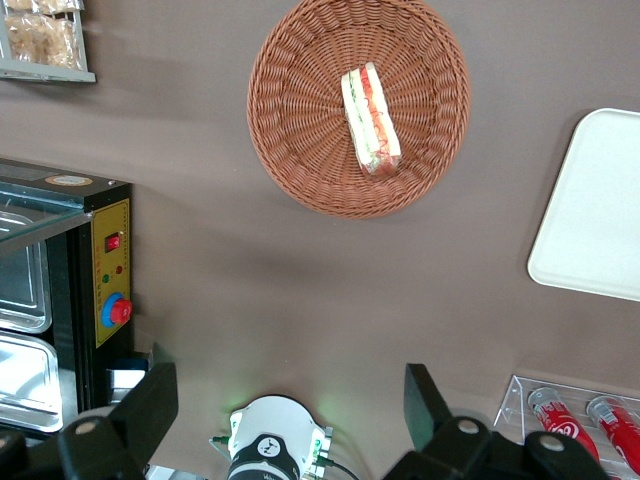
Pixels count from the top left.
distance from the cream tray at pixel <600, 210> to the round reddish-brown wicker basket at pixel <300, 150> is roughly 451 mm
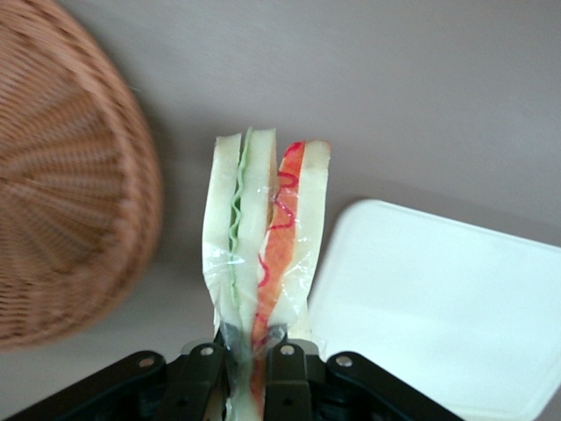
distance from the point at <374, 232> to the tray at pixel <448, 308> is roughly 142 mm
